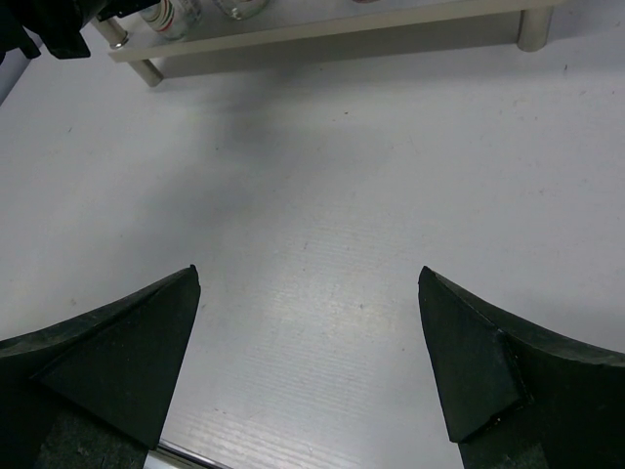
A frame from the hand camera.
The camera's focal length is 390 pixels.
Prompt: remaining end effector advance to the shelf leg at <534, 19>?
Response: roughly 26.3 centimeters

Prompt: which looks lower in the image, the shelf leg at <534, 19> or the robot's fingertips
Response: the robot's fingertips

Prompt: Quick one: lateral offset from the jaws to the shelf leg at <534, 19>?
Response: right 18.3 centimeters

